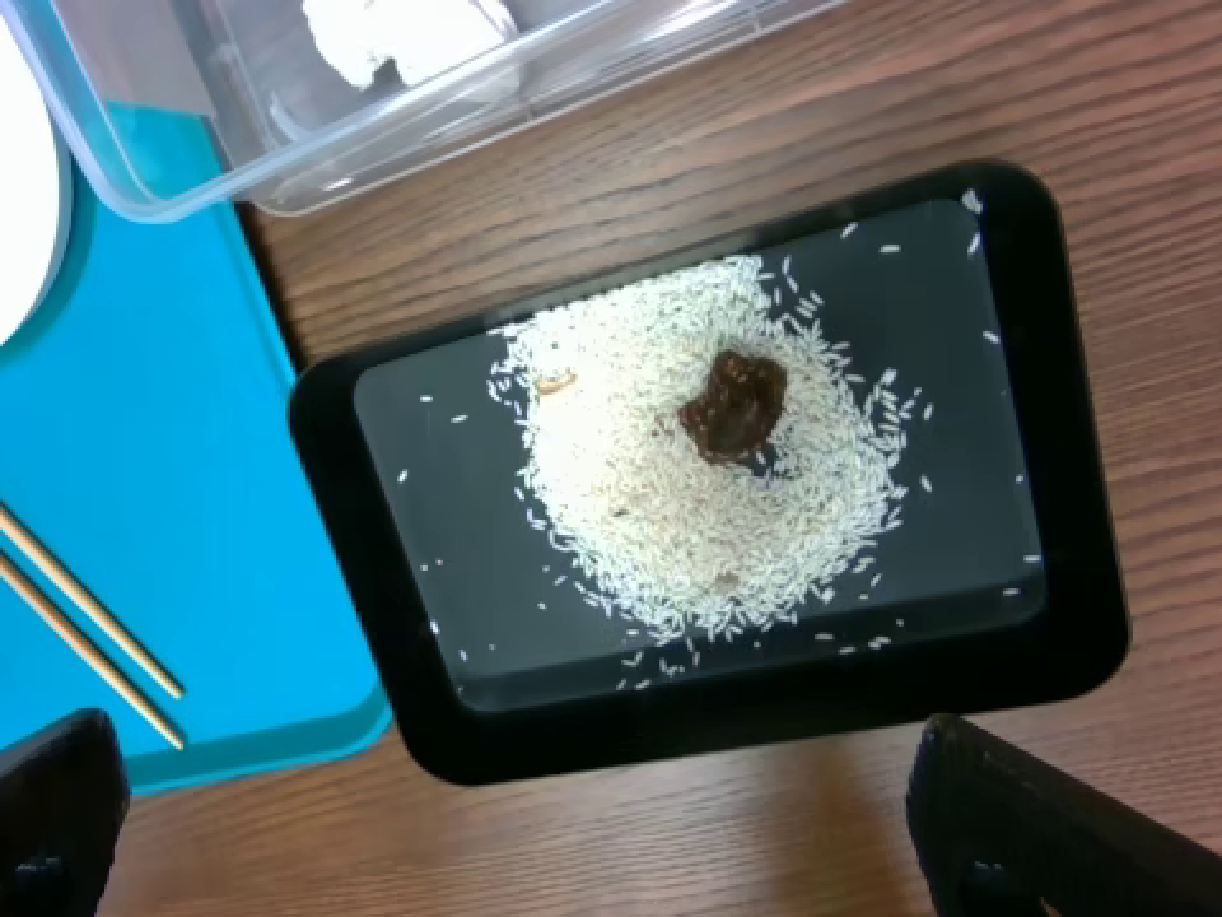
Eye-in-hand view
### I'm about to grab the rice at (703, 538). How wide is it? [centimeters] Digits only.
13

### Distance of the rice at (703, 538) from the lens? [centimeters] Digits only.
33

